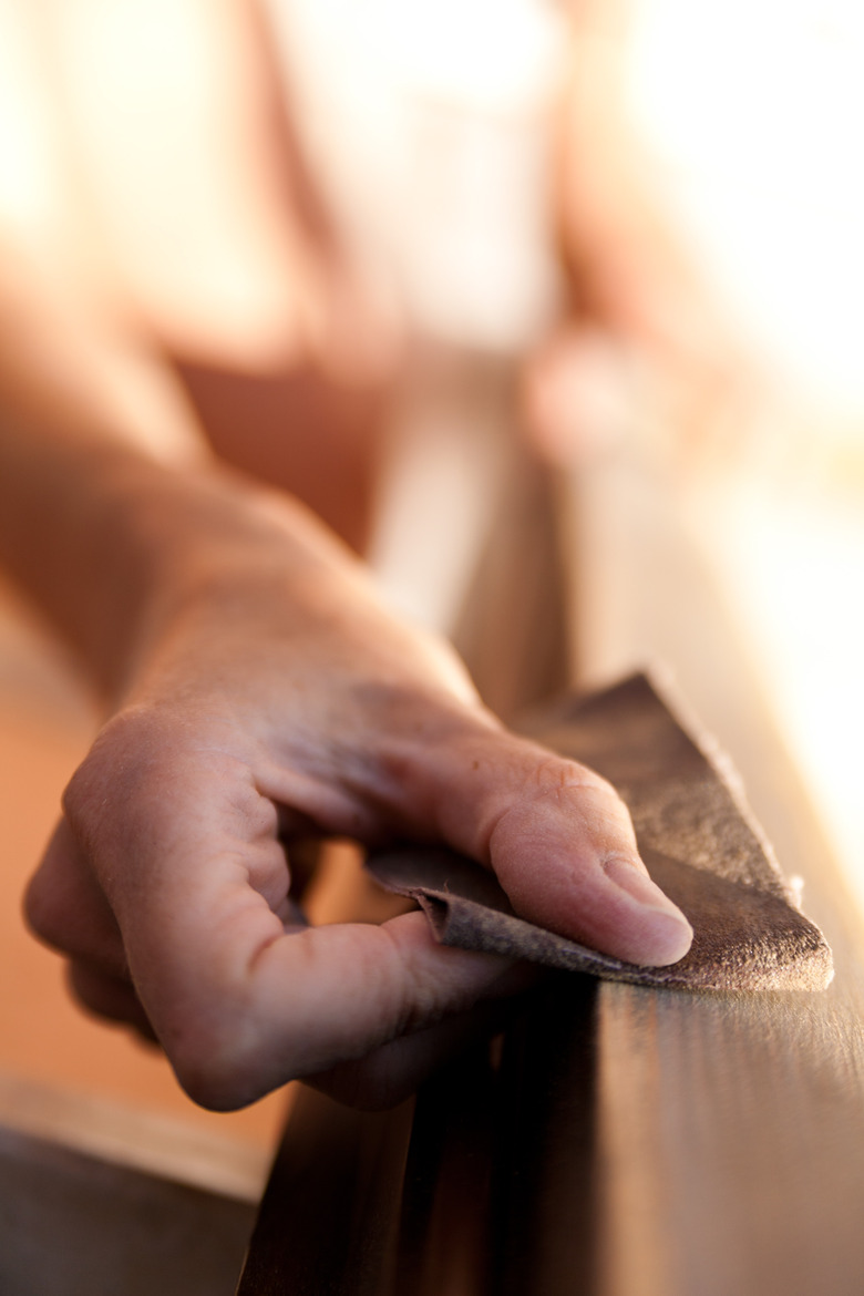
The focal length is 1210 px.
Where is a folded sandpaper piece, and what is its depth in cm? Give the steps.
Position in the image: (670, 846)
Opposite edges: (374, 854), (794, 893)
Size in the image = sqrt((794 - 374)^2 + (893 - 854)^2) = 422 px
Physical size: about 8.0 cm
Depth = focal length * physical size / size in the image = 1210 * 8.0 / 422 = 22.9 cm
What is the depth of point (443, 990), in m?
0.200
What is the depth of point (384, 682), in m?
0.266
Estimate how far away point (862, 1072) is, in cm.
19.0
